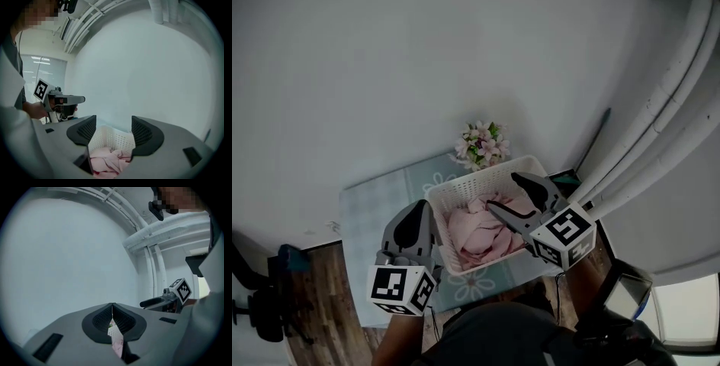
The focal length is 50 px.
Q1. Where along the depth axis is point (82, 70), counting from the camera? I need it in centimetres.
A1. 108.3 centimeters

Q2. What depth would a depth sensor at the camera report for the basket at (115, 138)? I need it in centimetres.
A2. 22.7 centimeters

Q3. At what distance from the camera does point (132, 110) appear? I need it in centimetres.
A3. 45.0 centimeters

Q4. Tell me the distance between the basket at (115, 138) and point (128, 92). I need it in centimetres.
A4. 37.4 centimeters

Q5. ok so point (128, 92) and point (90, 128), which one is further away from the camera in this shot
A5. Point (128, 92)

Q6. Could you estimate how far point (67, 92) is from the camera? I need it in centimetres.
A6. 155.7 centimeters

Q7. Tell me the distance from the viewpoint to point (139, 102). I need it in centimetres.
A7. 41.9 centimeters

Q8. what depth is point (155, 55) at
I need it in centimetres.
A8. 33.3 centimeters

